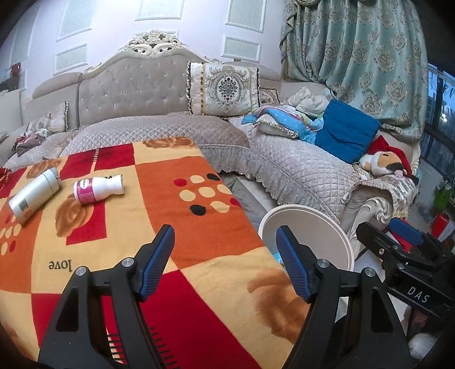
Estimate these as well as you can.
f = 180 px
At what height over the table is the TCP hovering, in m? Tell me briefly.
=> The drop is 0.111 m.
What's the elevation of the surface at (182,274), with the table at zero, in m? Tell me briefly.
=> It's 0.000 m up.
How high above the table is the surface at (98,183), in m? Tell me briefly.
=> Its height is 0.040 m.
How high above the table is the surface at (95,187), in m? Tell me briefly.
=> Its height is 0.037 m.
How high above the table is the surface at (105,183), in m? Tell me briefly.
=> It's 0.036 m up.
